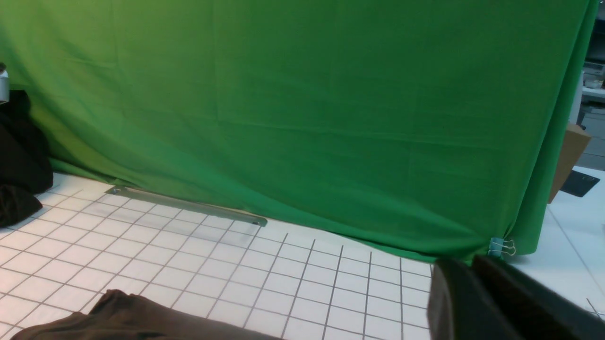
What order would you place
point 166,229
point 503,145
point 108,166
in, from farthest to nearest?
point 108,166, point 166,229, point 503,145

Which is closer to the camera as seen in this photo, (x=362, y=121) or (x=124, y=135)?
(x=362, y=121)

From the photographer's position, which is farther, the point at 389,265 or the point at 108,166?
the point at 108,166

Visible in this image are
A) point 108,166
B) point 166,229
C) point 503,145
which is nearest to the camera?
point 503,145

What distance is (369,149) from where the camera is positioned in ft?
2.203

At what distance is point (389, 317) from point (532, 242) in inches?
11.96

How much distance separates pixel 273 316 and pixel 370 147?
0.959 feet

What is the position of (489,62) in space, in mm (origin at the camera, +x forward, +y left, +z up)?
(585, -242, 158)

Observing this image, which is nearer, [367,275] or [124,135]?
[367,275]

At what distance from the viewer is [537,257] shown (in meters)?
0.760

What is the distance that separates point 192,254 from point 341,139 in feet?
0.947

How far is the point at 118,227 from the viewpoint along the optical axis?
2.245 feet

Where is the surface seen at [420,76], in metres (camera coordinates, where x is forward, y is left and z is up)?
(0.613, -0.156, 0.145)

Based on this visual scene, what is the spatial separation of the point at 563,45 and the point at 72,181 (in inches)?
32.98

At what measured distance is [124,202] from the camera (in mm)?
758

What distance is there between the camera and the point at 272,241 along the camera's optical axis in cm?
70.0

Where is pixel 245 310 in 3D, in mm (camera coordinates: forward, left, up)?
(544, 83, -168)

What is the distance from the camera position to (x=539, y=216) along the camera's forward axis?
26.84 inches

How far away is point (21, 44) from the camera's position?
766 mm

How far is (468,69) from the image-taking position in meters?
0.595

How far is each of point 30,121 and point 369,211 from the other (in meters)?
0.646

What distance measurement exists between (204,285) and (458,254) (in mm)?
403

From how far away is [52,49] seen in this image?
0.756 meters
